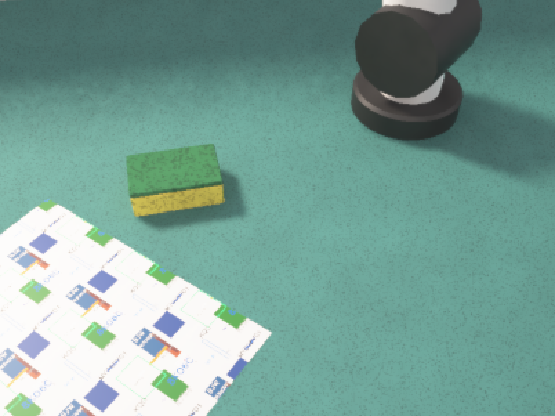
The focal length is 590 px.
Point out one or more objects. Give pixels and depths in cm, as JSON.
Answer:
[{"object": "sponge", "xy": [174, 180], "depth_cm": 61.4}]

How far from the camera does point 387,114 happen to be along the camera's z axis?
2.279 ft

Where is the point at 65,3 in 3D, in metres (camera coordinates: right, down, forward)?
(-0.336, -0.321, 0.937)

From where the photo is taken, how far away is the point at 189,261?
1.913 feet

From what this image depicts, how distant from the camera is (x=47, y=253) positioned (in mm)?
588

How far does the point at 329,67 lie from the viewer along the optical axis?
0.820 m

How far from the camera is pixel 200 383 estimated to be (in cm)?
49.3

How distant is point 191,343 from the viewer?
51.9 centimetres

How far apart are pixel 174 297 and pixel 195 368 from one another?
0.255 feet

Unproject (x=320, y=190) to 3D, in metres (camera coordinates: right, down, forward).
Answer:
(0.047, -0.019, 0.655)

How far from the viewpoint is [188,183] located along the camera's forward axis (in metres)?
0.611

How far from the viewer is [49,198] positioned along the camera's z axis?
2.104ft
